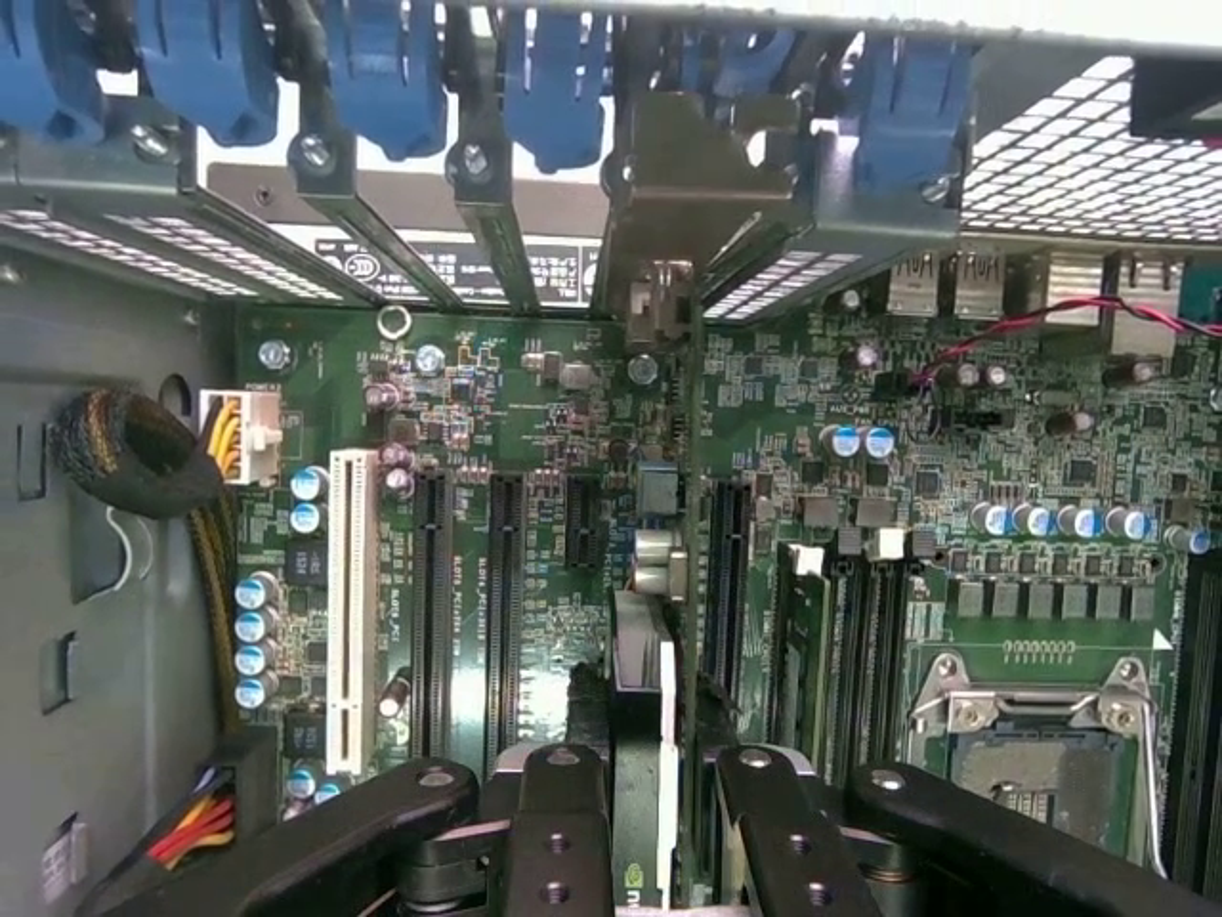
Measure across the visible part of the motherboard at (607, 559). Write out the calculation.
True size ≈ 27.3 cm
Opposite edges: (241, 540), (1185, 591)
Size in the image = √((1185 − 241)² + (591 − 540)²) = 945 px
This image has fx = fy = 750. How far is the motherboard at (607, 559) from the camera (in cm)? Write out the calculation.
Distance = focal length × true size ÷ size in the image = 750 × 27.3 ÷ 945 = 21.7 cm
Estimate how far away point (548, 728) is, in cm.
21.3
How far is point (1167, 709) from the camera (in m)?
0.224
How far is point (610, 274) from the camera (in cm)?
14.6
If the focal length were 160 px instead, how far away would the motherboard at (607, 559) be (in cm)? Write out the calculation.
Distance = focal length × true size ÷ size in the image = 160 × 27.3 ÷ 945 = 4.6 cm
